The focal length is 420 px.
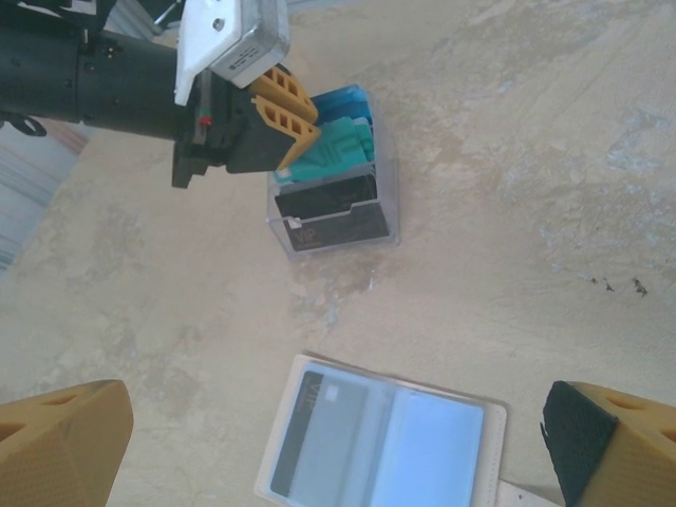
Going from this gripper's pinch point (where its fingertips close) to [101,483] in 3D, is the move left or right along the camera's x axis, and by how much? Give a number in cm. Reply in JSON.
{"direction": "left", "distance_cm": 4.9}

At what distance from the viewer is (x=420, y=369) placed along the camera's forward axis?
0.978ft

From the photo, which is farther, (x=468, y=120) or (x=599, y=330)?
(x=468, y=120)

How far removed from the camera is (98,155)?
63.7 cm

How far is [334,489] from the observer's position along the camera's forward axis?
0.28m

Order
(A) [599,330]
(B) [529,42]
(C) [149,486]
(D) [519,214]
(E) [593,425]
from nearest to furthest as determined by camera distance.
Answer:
(E) [593,425] < (A) [599,330] < (D) [519,214] < (C) [149,486] < (B) [529,42]

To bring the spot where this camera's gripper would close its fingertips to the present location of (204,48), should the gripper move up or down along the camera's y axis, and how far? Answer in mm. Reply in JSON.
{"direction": "up", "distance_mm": 140}

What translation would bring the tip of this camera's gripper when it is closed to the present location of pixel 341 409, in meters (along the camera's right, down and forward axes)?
(0.004, 0.082, 0.211)

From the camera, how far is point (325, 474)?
0.29m

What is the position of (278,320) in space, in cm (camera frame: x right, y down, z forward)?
(-5.0, 6.1, 36.7)

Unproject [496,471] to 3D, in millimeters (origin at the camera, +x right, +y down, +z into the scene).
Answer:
(99, 135, 252)

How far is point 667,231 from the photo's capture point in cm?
27.0

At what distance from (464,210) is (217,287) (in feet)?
0.80

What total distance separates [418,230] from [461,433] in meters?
0.16

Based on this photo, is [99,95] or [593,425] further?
[99,95]

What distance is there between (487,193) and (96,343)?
0.43 meters

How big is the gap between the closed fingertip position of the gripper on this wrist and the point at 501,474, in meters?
0.21

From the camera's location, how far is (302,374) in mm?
331

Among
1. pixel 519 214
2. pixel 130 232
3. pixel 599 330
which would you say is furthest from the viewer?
pixel 130 232

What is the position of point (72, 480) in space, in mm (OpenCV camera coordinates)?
(-48, 42, 76)

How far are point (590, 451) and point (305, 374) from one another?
0.27m

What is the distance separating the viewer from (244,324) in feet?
1.25

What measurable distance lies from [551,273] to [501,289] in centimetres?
3.6

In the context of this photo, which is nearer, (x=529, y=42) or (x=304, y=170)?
(x=304, y=170)

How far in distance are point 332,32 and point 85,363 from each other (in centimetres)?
48.5

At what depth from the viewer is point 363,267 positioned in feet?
1.16

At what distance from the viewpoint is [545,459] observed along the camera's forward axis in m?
0.24
